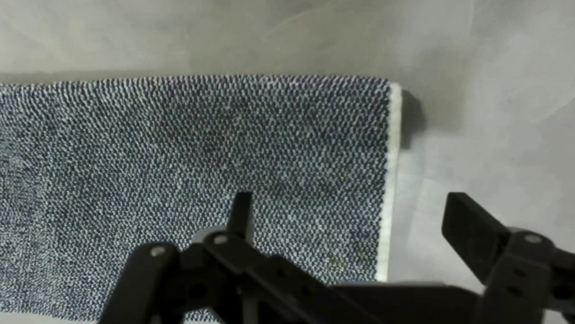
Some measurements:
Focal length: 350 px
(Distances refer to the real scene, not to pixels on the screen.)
The straight-line distance between point (374, 225) and point (220, 68) is 5.3 inches.
Measured from the camera, point (374, 225) is 8.8 inches away.
The range from the camera to point (220, 68) is 8.4 inches.
The distance from the camera to point (22, 101) is 8.3 inches.
Point (428, 236) sits 9.2 inches from the camera.
Point (519, 65) lies at roughly 7.7 inches from the camera.
The distance between the lens and point (393, 30) is 7.8 inches.
From where the picture was taken, point (363, 103) is about 7.6 inches away.
